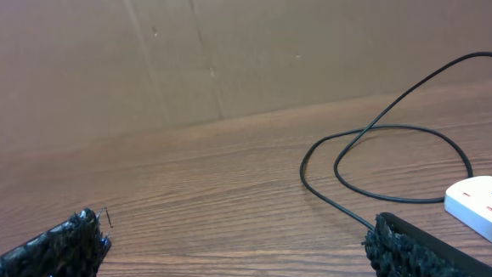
Q: Is the gripper going to be short of the white adapter even after moving 7 centimeters in the direction it points?
A) No
B) Yes
A: B
Q: how far left or right do the fingers have to go to be in line with the white adapter
A) right 24 centimeters
B) left 24 centimeters
A: A
